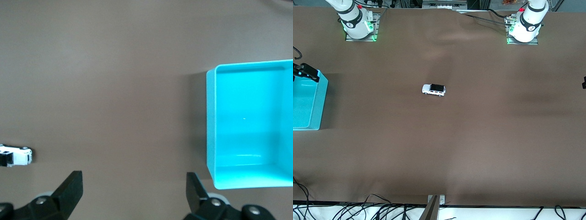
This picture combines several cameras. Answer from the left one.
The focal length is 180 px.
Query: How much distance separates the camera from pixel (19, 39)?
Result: 0.507m
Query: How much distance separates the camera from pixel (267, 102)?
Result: 0.521m
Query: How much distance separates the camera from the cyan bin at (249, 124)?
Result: 0.535m
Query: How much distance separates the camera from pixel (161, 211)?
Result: 0.599m
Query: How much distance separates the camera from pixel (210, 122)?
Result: 0.484m
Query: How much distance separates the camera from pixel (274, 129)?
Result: 0.536m
